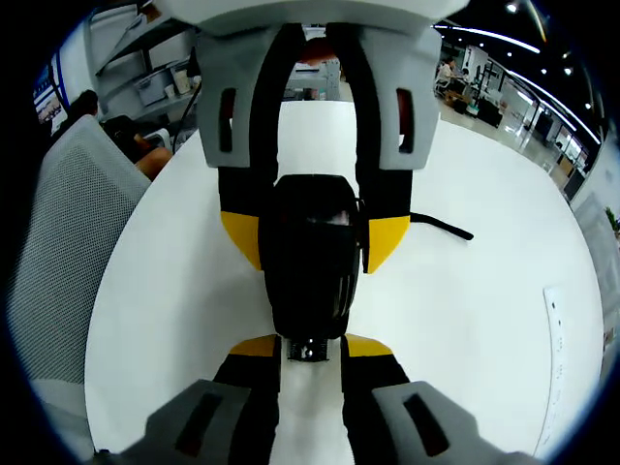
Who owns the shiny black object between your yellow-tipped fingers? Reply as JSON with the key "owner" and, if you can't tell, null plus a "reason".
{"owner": null, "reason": "The photo can't show who owns it."}

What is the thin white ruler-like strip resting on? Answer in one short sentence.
It is resting on the white table.

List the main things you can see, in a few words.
Black object, white table, white strip, mesh chair, gripper fingers

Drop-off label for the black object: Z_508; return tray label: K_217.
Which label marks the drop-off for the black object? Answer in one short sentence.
The drop-off label is Z_508.

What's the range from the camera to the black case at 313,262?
92 millimeters

